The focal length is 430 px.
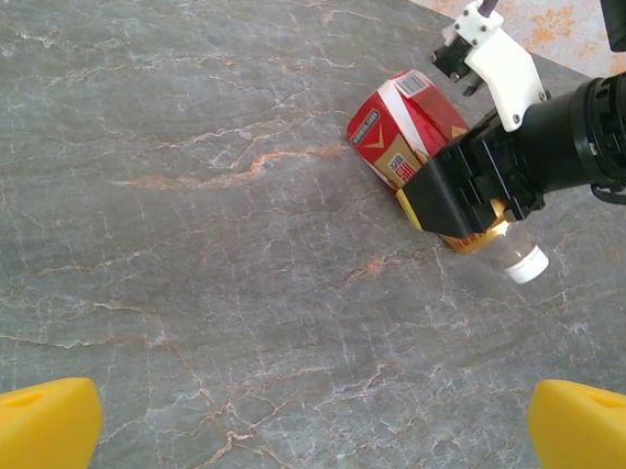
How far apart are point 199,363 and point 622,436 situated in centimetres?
21.3

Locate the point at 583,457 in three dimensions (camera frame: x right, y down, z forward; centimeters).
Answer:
(4.9, 4.0, 7.7)

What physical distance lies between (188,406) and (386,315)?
0.477 feet

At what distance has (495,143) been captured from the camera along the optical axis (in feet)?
0.858

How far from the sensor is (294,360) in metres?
0.266

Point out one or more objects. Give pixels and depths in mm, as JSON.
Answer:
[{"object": "red-and-white label", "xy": [407, 124], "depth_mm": 314}]

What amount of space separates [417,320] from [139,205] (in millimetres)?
206

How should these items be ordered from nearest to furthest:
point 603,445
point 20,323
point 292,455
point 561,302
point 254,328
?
point 603,445
point 20,323
point 292,455
point 254,328
point 561,302

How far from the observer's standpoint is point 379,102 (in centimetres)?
31.7

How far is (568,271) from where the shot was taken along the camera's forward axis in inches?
15.98

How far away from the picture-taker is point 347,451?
25.5 cm

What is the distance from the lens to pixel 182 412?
229mm

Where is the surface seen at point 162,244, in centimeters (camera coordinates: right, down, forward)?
(-9.2, 0.6, 26.4)

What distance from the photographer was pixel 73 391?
8.4 centimetres

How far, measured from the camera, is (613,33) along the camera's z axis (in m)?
0.225

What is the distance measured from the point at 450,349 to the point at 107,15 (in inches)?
13.96

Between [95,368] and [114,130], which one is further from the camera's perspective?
[114,130]

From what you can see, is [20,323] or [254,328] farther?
[254,328]
